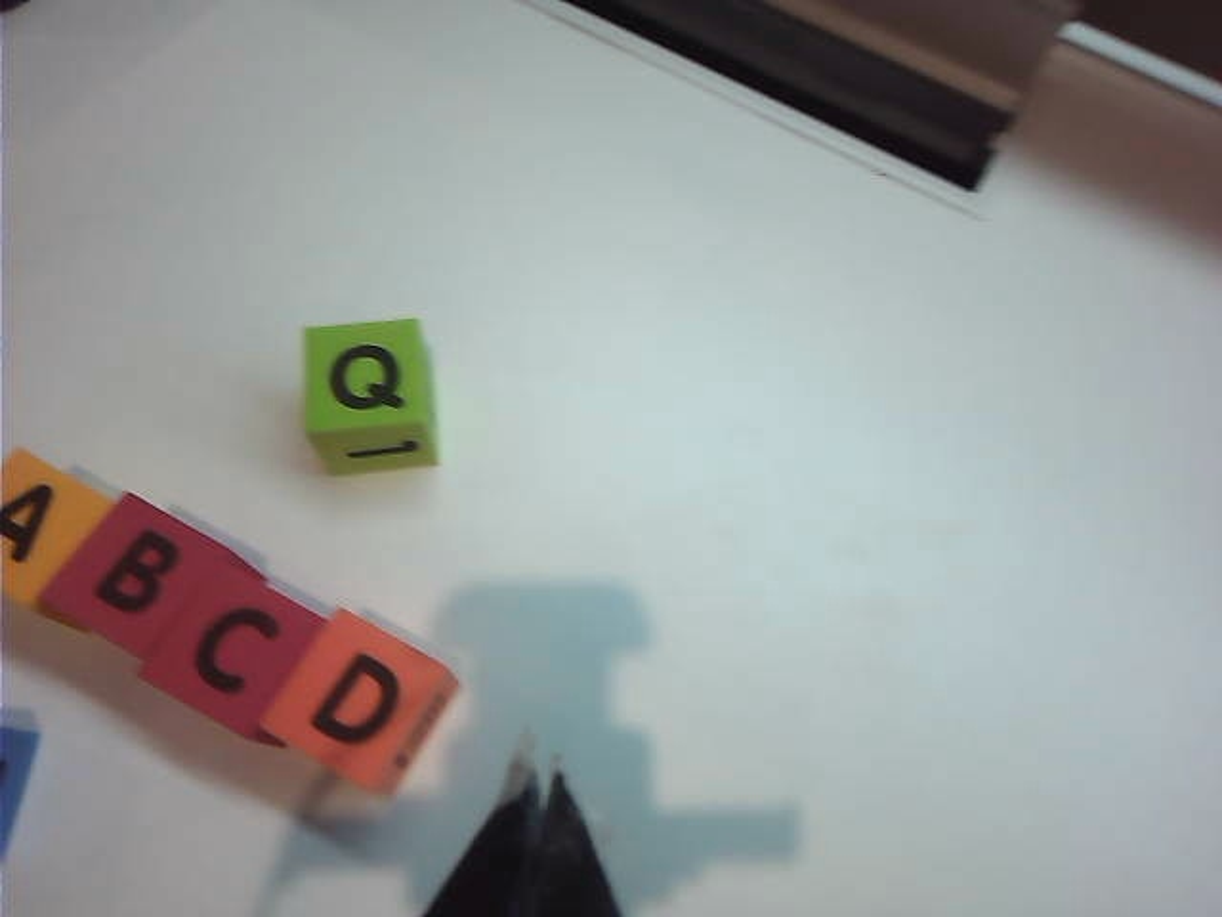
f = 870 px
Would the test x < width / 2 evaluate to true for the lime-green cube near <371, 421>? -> yes
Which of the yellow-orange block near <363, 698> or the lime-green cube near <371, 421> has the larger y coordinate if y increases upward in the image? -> the lime-green cube
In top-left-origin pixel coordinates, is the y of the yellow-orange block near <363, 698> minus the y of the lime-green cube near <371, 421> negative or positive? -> positive
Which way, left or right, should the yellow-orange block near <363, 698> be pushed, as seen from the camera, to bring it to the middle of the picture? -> right
